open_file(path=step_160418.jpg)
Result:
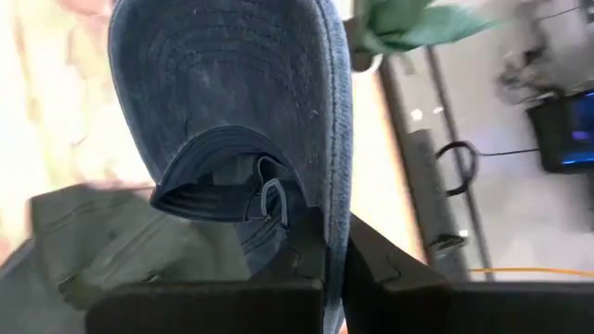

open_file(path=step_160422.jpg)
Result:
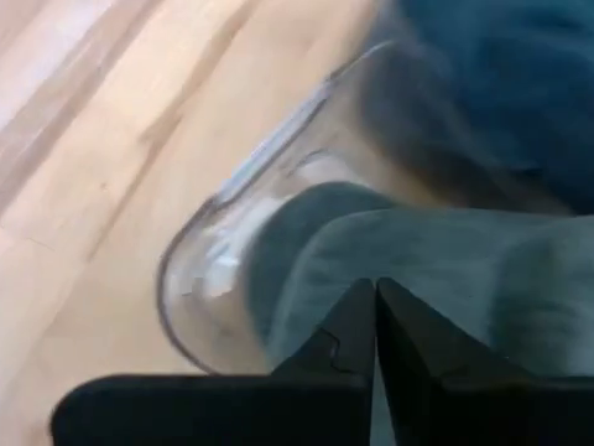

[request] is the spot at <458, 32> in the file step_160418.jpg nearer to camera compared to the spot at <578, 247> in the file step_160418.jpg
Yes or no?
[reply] Yes
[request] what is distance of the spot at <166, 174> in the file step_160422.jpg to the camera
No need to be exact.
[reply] 244 mm.
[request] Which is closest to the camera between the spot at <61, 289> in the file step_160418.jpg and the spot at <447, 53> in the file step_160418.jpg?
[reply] Closer: the spot at <61, 289> in the file step_160418.jpg
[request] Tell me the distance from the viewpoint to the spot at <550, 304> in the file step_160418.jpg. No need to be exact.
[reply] 35 mm, roughly.
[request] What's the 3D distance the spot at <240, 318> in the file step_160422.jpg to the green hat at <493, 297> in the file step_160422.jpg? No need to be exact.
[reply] Estimated: 147 mm.
